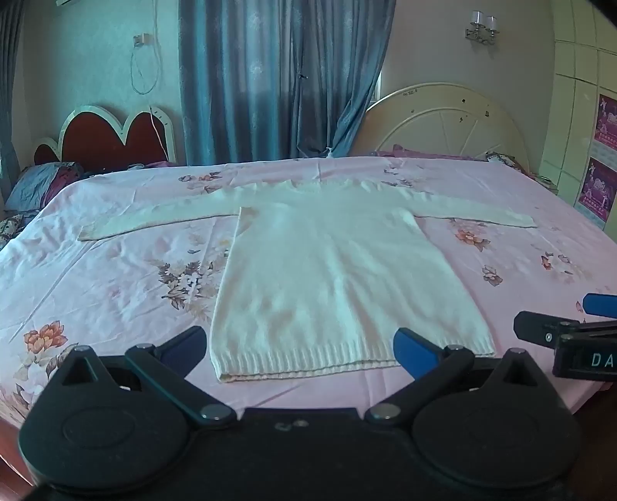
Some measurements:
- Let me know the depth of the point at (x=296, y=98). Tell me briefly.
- The point at (x=296, y=98) lies at roughly 1.67 m from the camera.
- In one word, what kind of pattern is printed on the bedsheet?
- Floral
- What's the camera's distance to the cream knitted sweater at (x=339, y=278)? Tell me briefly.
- The cream knitted sweater at (x=339, y=278) has a depth from the camera of 0.42 m.
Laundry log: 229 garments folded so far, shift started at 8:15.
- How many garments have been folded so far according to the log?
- The log says 229 garments have been folded so far.
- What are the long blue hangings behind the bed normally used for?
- They are curtains, used to cover a window and block light or give privacy.
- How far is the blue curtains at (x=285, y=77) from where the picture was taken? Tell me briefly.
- The depth of the blue curtains at (x=285, y=77) is 1.58 m.
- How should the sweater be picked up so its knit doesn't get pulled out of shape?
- Gently, supporting its full weight
